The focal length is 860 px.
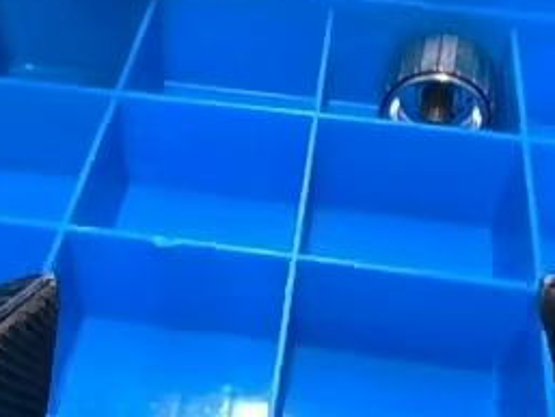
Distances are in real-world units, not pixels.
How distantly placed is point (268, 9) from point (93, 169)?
6.8 cm

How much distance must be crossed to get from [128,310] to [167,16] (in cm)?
8.5

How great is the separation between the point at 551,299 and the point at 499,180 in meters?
0.110

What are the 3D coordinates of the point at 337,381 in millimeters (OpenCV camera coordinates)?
(13, 39, 189)

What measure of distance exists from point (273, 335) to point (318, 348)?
1.1cm

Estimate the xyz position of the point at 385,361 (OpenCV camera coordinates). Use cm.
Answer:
(2.4, 3.5, 19.4)

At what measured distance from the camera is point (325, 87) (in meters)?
0.241

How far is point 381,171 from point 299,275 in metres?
0.045

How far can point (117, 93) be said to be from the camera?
0.668 ft

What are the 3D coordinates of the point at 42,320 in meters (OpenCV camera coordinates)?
(-0.027, 0.013, 0.093)

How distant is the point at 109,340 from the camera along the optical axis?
194mm

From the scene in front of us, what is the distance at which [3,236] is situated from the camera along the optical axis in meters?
0.178

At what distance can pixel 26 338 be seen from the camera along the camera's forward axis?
87 millimetres

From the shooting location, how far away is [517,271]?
196mm

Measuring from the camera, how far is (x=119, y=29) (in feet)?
0.772

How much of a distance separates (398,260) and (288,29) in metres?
0.069

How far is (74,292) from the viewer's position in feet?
0.621

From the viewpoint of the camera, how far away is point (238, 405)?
0.185m
